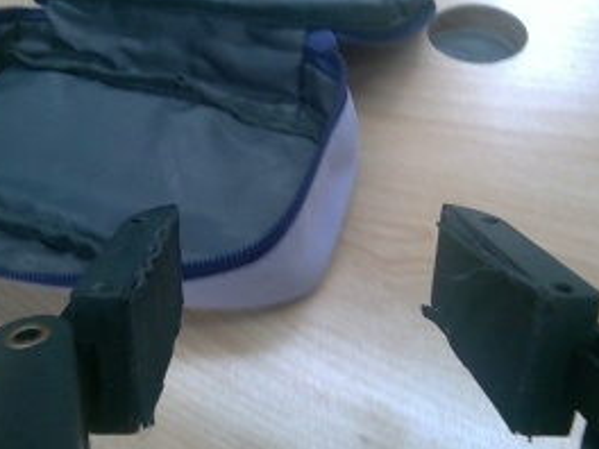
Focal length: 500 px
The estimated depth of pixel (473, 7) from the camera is 0.273 meters.
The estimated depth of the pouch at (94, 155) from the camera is 0.219 meters.
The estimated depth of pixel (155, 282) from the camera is 0.079 meters.
